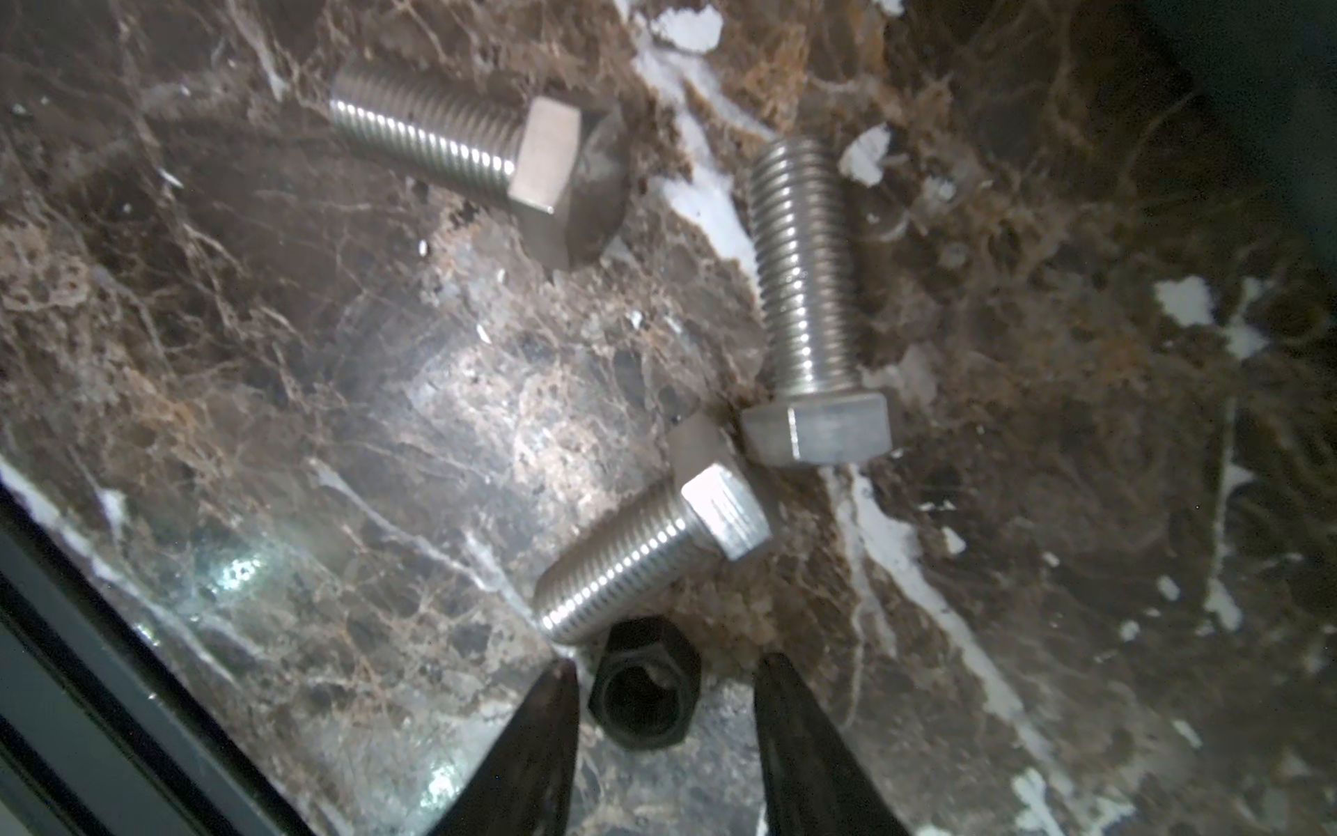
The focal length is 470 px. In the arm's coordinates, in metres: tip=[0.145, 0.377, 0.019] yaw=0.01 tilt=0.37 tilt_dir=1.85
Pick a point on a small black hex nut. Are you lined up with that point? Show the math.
Small black hex nut: at (645, 694)
Going straight down, the gripper lands at: (663, 682)
Offset right in the picture ~ -0.004 m
Offset up in the picture ~ -0.006 m
Picture right, in the arm's axes = (cos(yaw), sin(yaw)) = (cos(0.01), sin(0.01)) = (1.000, 0.010)
Picture up, in the arm's axes = (-sin(yaw), cos(yaw)) = (-0.010, 1.000)
Move = offset right * picture right + offset up * picture up = -0.004 * (1.000, 0.010) + (-0.006) * (-0.010, 1.000) = (-0.004, -0.006) m
Goal = tip + move = (0.145, 0.377) + (-0.004, -0.006) = (0.141, 0.371) m
Distance to move = sqrt((-0.004)**2 + (-0.006)**2) = 0.007 m
Lined up (within 0.02 m)? 0.007 < 0.02, so yes
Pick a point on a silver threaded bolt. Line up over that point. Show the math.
Silver threaded bolt: at (645, 559)
Going straight down, the gripper lands at: (663, 682)
Offset right in the picture ~ -0.002 m
Offset up in the picture ~ 0.027 m
Picture right, in the arm's axes = (cos(yaw), sin(yaw)) = (cos(0.01), sin(0.01)) = (1.000, 0.010)
Picture up, in the arm's axes = (-sin(yaw), cos(yaw)) = (-0.010, 1.000)
Move = offset right * picture right + offset up * picture up = -0.002 * (1.000, 0.010) + 0.027 * (-0.010, 1.000) = (-0.002, 0.027) m
Goal = tip + move = (0.145, 0.377) + (-0.002, 0.027) = (0.143, 0.404) m
Distance to move = sqrt((-0.002)**2 + 0.027**2) = 0.027 m
Lined up before the move (within 0.02 m)? 0.027 >= 0.02, so no
